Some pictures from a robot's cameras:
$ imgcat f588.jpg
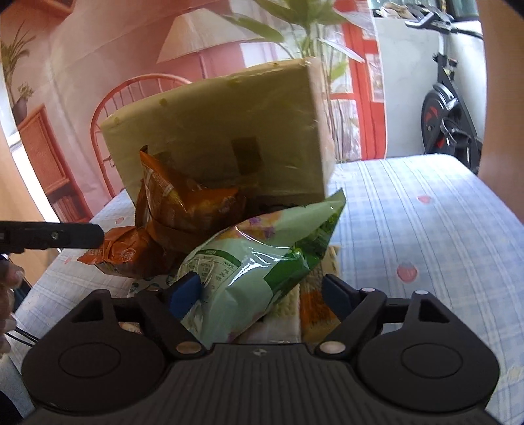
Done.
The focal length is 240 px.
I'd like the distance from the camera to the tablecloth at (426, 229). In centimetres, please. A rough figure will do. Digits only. 27
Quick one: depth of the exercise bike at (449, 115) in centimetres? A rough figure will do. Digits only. 81
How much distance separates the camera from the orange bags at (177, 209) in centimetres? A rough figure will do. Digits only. 22
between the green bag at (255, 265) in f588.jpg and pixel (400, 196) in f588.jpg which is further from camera pixel (400, 196) in f588.jpg
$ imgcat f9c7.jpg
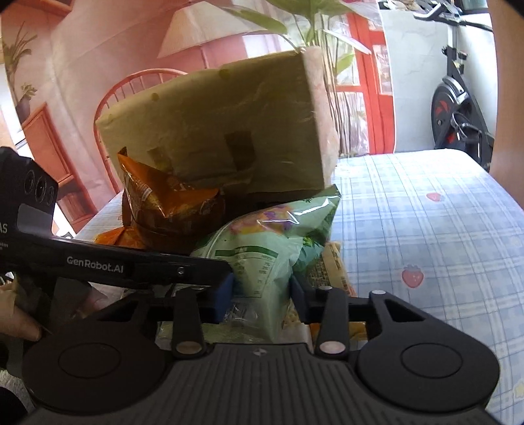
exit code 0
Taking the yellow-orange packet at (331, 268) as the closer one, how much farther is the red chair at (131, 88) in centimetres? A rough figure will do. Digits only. 31
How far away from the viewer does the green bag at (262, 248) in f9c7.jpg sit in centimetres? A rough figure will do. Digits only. 15
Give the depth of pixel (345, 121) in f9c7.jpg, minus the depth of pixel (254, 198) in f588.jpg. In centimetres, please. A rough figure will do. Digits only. 31
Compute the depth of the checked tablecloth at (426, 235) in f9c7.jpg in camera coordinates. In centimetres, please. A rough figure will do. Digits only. 24
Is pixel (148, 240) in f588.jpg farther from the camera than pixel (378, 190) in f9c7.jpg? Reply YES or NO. NO
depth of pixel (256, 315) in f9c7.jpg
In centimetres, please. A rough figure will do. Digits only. 12
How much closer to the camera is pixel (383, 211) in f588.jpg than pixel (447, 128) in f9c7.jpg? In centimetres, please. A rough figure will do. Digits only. 60
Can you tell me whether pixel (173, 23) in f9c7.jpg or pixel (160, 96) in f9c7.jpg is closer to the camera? pixel (160, 96) in f9c7.jpg
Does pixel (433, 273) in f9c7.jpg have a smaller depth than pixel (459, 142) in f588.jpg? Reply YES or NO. YES
